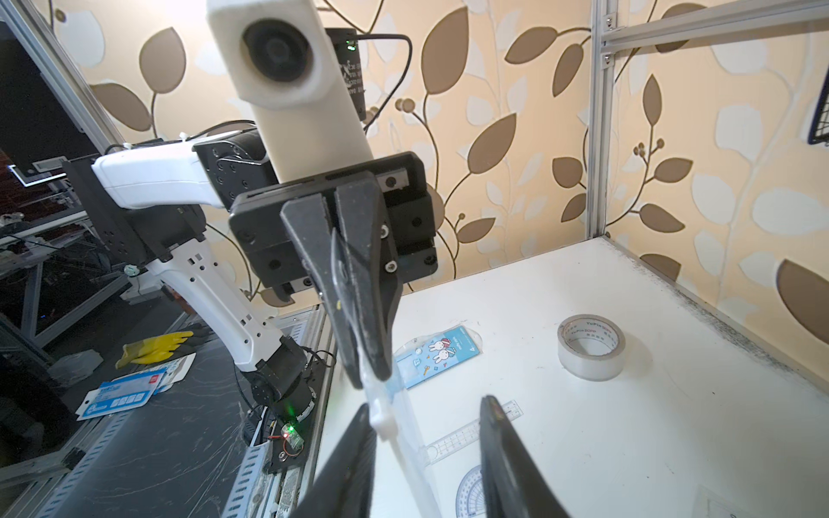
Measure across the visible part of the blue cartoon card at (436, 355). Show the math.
Real span ~ 7.7 cm
Edge pixels: (428, 338), (444, 371)
Apparent span = sqrt((444 - 428)**2 + (371 - 338)**2) = 37 px
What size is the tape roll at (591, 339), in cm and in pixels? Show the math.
Real span ~ 10.1 cm
Edge pixels: (591, 314), (591, 380)
Apparent span = 380 - 314 = 66 px
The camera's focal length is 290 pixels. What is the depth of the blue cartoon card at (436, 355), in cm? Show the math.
Distance from the camera = focal length * real span / apparent span = 290 * 7.7 / 37 = 60.4 cm
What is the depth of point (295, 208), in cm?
13.6
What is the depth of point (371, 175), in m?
0.15
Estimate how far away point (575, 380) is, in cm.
46.5
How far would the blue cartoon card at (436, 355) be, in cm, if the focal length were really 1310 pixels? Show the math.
Distance from the camera = focal length * real span / apparent span = 1310 * 7.7 / 37 = 272.6 cm
